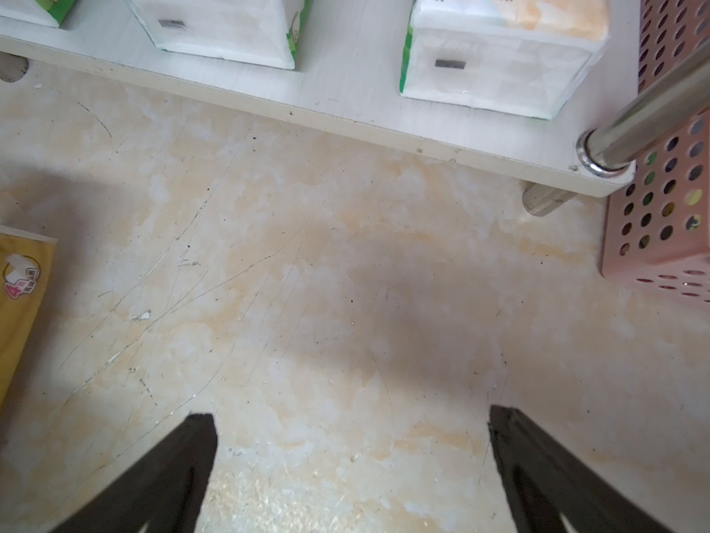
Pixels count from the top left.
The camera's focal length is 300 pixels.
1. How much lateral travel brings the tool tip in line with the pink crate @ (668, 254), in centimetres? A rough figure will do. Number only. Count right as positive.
18
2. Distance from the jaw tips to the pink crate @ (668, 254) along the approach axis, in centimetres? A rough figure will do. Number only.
10
